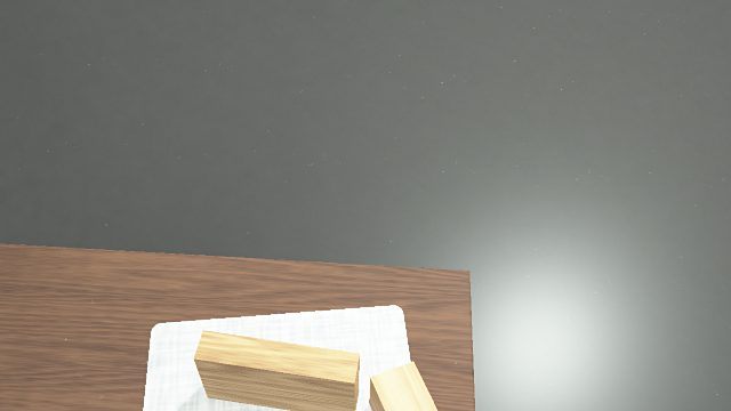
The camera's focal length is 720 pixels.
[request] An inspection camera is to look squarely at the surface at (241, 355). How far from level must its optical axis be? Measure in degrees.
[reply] Around 90°
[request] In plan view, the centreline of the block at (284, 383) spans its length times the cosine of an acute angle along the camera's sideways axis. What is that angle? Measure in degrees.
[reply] Around 9°
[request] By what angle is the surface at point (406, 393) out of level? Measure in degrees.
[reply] Around 0°
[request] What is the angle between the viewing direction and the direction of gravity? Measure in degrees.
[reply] Around 39°
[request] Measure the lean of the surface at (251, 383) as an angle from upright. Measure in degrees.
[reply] Around 0°
